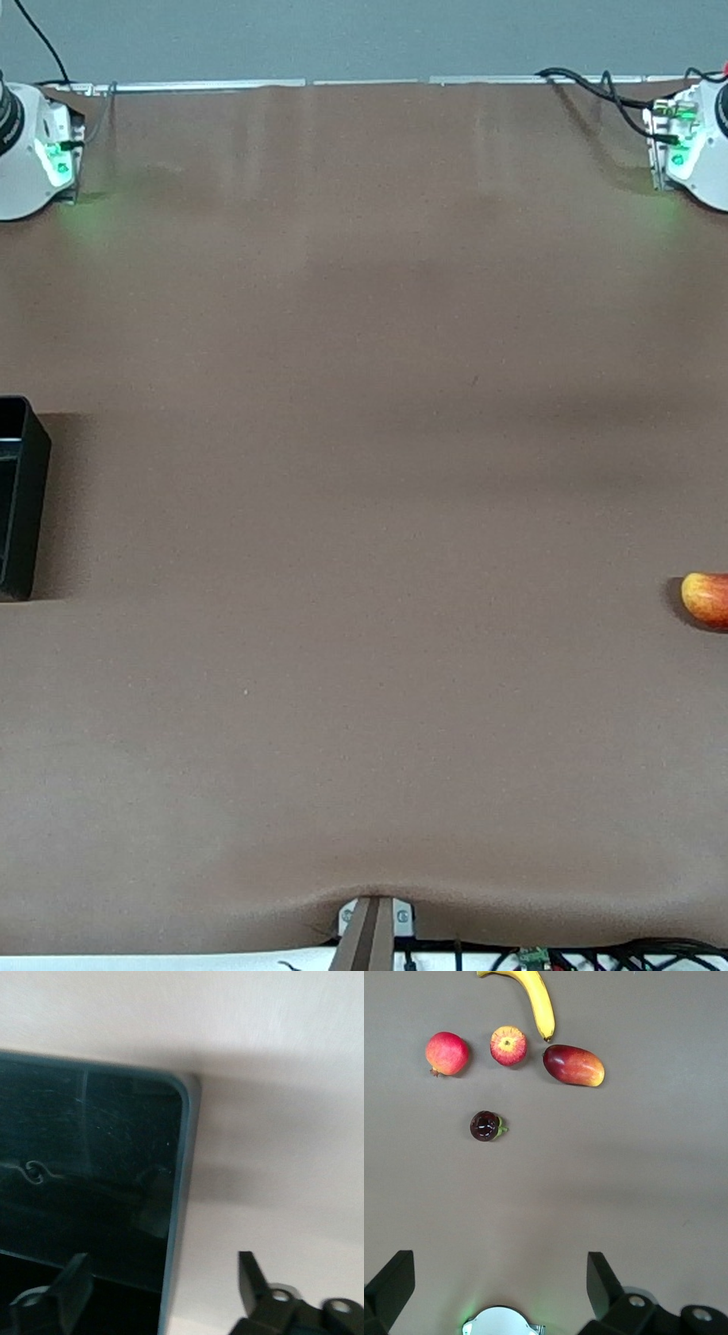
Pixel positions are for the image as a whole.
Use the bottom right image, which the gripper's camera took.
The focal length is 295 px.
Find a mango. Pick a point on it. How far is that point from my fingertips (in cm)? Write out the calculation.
Where the fingertips would meet: at (500, 1267), depth ≈ 16.4 cm
Mango: at (575, 1065), depth ≈ 54.3 cm
Forward = object depth - fingertip depth = 54.3 - 16.4 = 37.9 cm
Right of the fingertips ≈ 11.5 cm
Down from the fingertips ≈ -23.0 cm
Straight-line distance = √(forward² + right² + down²) = √(37.9² + 11.5² + (-23.0)²) = 45.8 cm
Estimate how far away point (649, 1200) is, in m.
0.64
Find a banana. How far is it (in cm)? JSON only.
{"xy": [536, 1002], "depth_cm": 54.6}
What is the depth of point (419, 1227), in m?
0.69
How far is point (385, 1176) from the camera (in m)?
0.67
